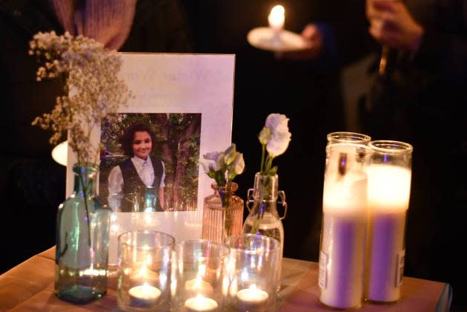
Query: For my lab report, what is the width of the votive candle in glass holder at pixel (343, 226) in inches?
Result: 2.0 inches.
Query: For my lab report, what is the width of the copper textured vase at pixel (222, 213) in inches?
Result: 2.0 inches.
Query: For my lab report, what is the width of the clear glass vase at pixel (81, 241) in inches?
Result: 2.5 inches.
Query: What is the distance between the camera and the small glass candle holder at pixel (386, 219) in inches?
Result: 46.9 inches.
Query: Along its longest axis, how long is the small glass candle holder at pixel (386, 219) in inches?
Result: 7.8 inches.
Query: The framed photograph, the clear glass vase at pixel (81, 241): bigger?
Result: The framed photograph.
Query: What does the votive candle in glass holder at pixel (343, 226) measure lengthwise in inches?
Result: 7.8 inches.
